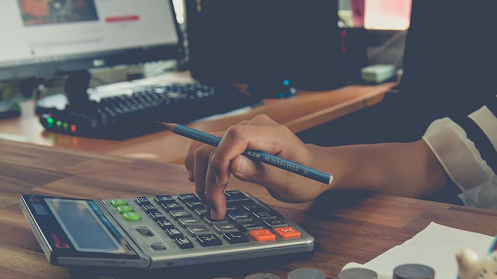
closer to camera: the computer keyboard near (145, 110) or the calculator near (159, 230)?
the calculator
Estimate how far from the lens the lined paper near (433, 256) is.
0.715 m
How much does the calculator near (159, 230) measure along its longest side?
0.203 m
